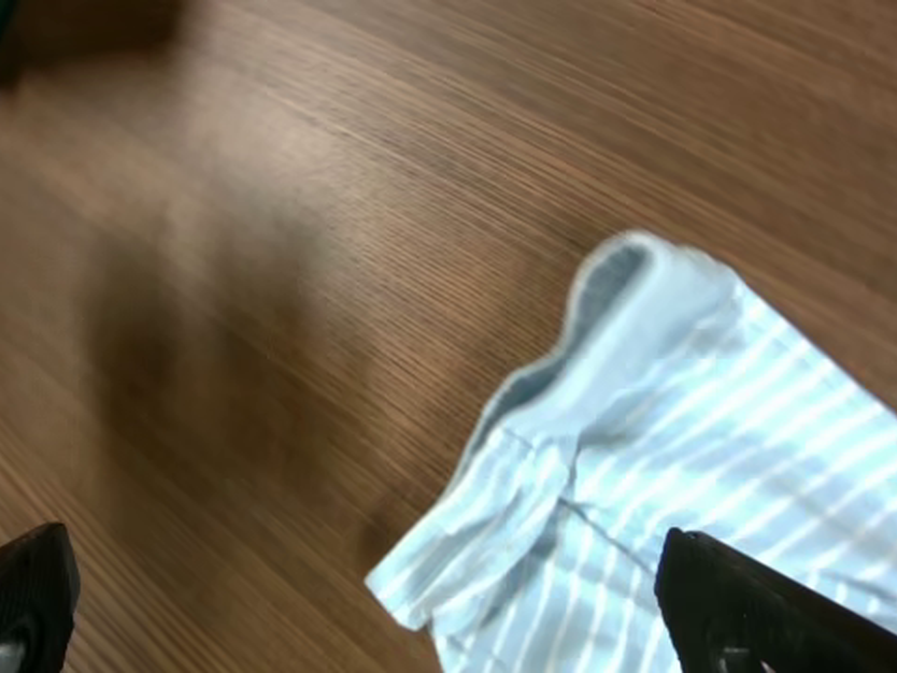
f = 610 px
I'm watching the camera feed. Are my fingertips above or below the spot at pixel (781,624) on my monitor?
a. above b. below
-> a
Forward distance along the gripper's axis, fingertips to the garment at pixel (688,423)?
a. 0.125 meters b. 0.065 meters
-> a
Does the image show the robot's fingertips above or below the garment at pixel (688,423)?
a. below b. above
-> a
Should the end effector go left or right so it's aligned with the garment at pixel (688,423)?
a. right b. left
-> a
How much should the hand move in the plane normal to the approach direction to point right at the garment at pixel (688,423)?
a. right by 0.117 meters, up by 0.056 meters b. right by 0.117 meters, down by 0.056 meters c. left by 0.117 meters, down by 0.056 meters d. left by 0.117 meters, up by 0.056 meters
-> b
